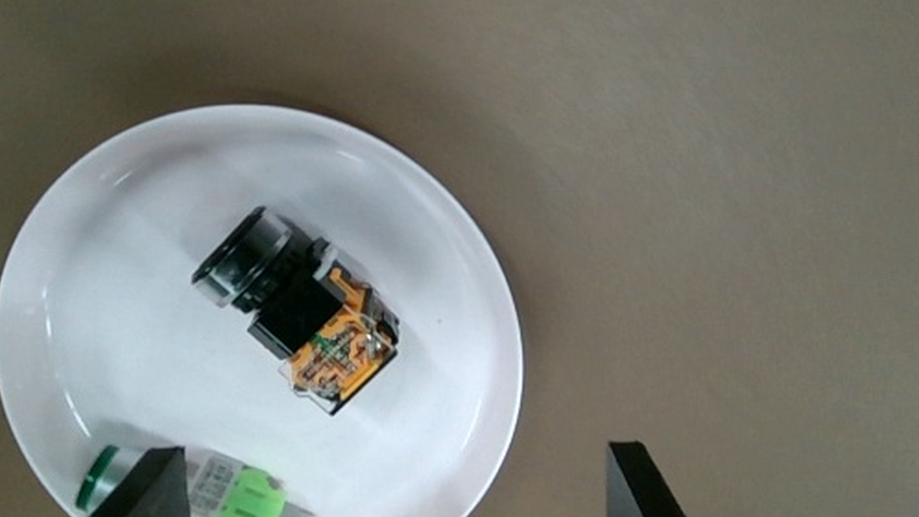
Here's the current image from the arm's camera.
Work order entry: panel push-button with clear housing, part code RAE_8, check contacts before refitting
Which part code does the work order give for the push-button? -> RAE_8
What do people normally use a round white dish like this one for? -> Serving food
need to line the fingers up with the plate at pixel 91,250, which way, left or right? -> left
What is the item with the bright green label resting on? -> A white plate
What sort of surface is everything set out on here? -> It is a plain brown surface.
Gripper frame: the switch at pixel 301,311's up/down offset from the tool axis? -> up: 0.6 inches
